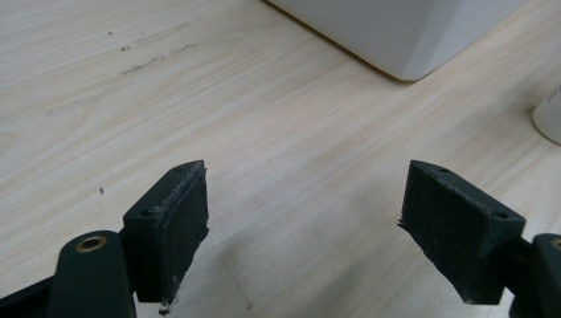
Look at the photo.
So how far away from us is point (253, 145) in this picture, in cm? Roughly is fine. Around 15 centimeters.
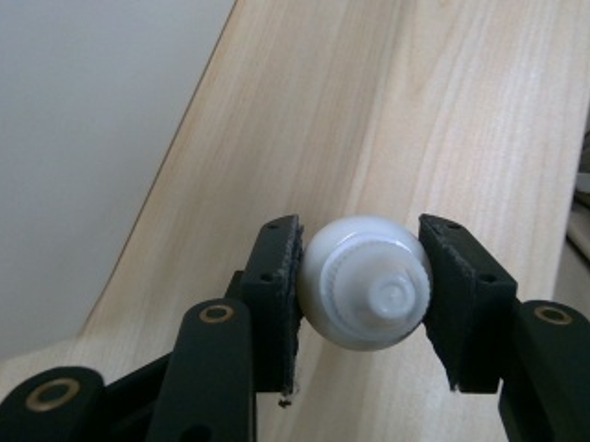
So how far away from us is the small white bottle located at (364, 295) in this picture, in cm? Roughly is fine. Around 8 centimeters.
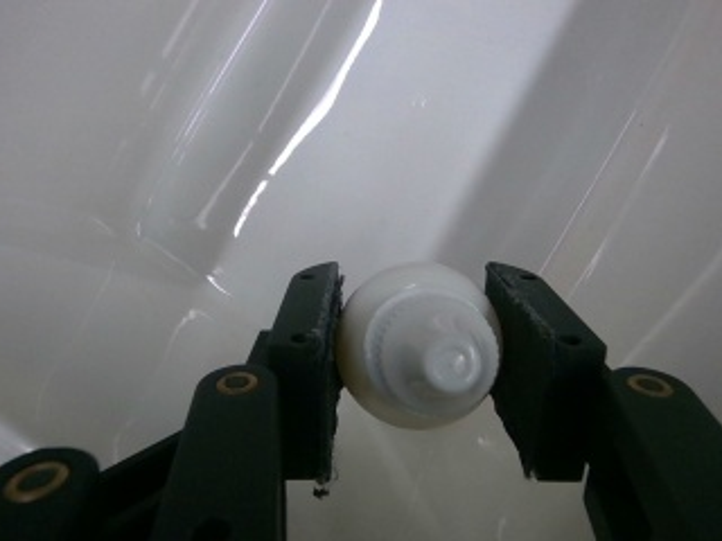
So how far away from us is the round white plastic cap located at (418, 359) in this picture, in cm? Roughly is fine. Around 8 centimeters.
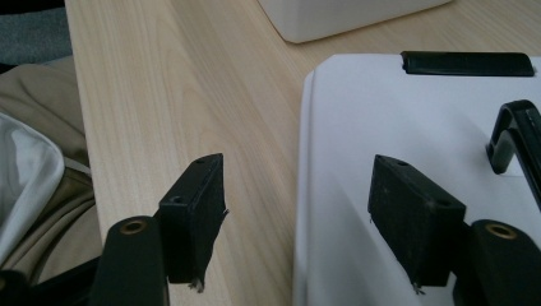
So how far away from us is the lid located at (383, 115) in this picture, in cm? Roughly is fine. Around 14 centimeters.
